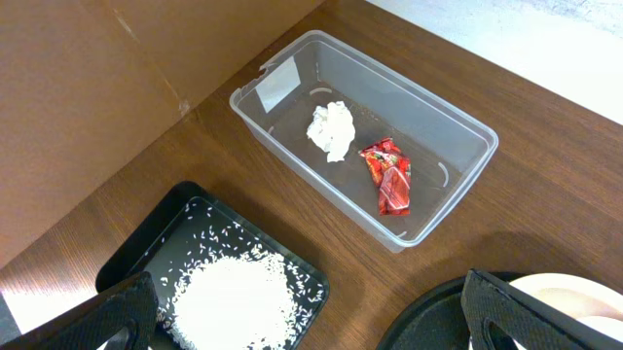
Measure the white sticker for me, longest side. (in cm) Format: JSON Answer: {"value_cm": 8.0}
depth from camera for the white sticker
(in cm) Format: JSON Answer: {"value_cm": 50.1}
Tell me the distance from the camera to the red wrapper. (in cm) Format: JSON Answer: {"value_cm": 44.9}
